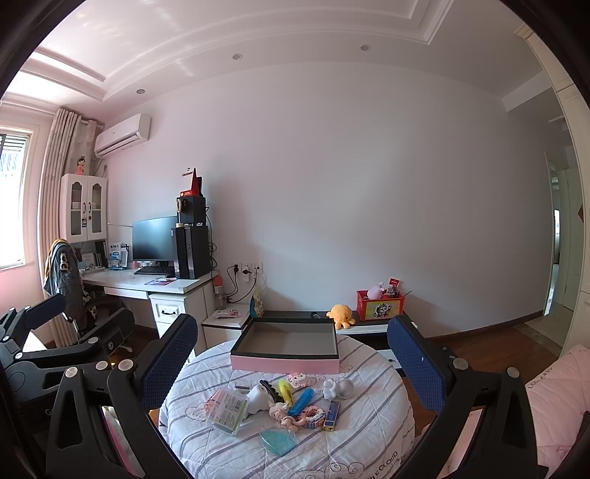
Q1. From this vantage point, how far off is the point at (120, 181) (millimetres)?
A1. 1832 millimetres.

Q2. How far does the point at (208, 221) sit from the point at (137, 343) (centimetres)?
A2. 140.5 centimetres.

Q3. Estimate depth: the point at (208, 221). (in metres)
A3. 1.736 metres.

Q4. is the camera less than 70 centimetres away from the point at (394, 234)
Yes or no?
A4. No.

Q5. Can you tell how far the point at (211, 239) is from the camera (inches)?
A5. 68.8 inches.

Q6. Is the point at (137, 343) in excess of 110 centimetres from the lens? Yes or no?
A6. Yes.

